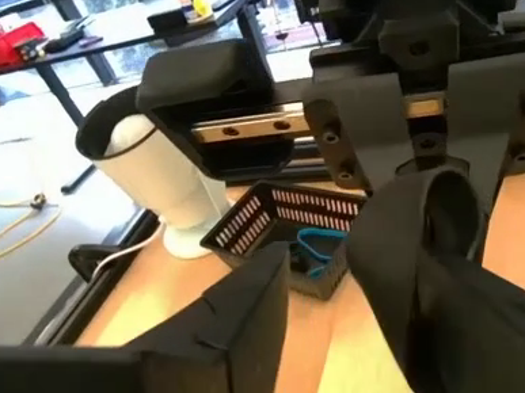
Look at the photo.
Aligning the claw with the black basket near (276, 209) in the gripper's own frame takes 6cm to the left and 15cm down.
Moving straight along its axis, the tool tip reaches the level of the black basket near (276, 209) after 39cm.
